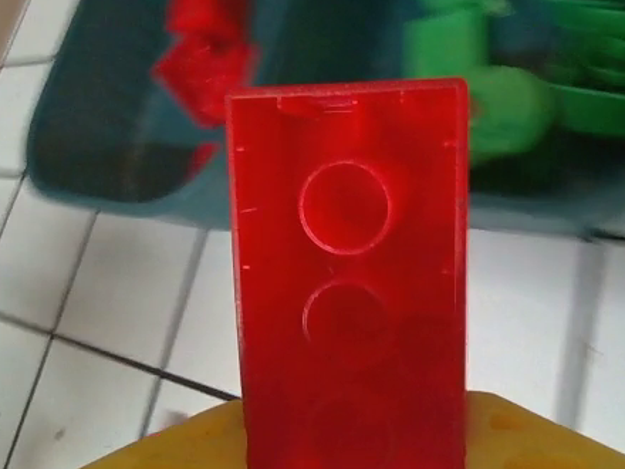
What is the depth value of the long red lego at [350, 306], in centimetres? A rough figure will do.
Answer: 7 centimetres
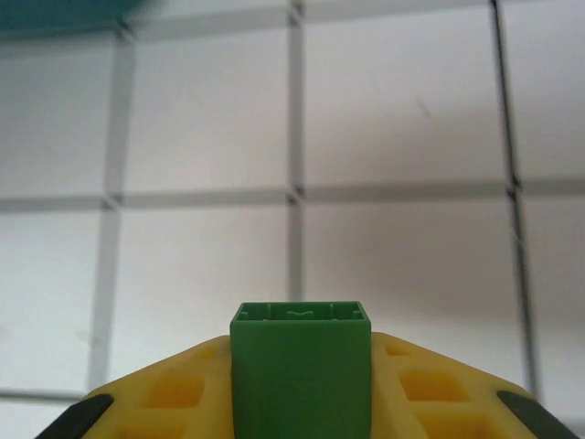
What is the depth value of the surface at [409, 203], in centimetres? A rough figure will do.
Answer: 17 centimetres
